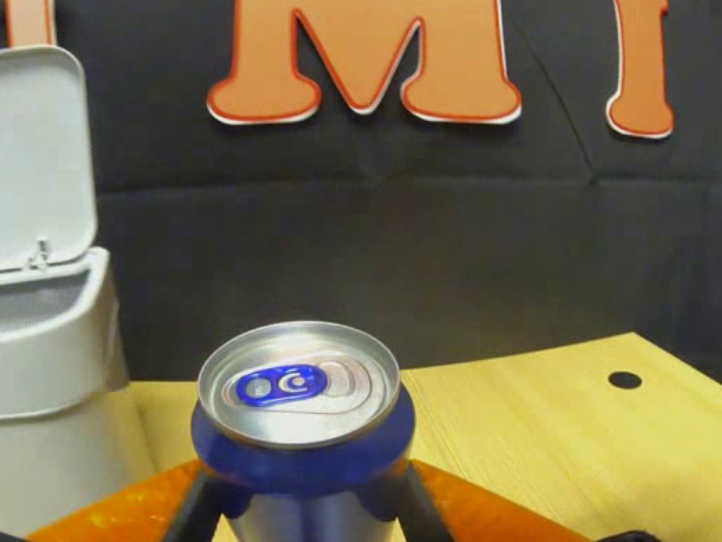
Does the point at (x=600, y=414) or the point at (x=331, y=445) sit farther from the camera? the point at (x=600, y=414)
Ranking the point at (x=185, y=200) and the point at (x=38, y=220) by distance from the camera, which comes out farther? the point at (x=185, y=200)
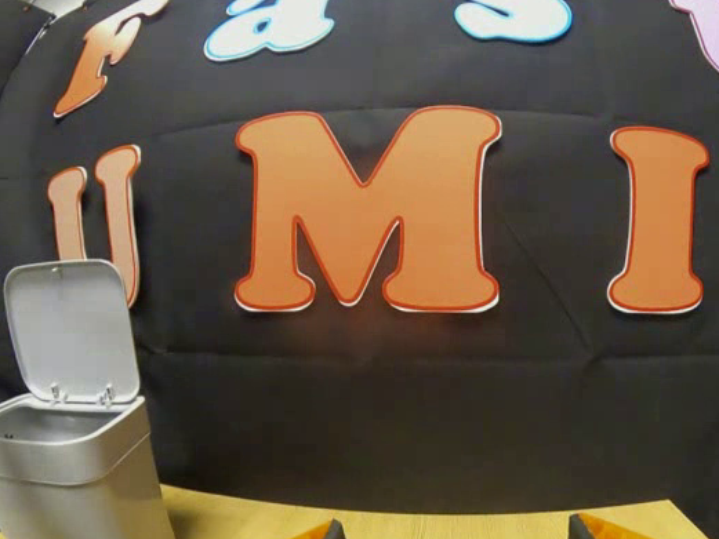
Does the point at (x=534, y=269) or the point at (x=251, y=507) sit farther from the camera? the point at (x=251, y=507)
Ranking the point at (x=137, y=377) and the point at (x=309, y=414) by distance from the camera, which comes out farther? the point at (x=309, y=414)
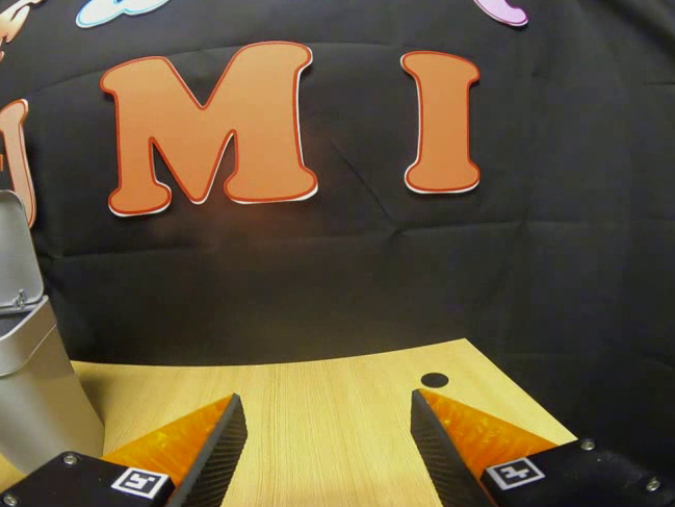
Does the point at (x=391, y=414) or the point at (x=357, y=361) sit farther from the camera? the point at (x=357, y=361)
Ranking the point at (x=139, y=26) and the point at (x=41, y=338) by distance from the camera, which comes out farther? the point at (x=139, y=26)
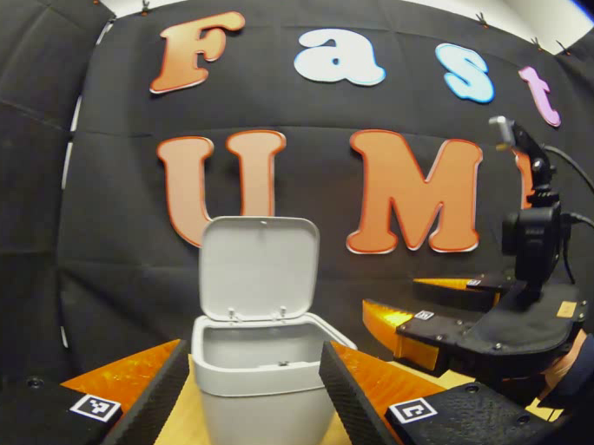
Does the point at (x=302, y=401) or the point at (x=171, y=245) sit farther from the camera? the point at (x=171, y=245)
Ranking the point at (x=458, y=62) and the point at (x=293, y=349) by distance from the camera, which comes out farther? the point at (x=458, y=62)
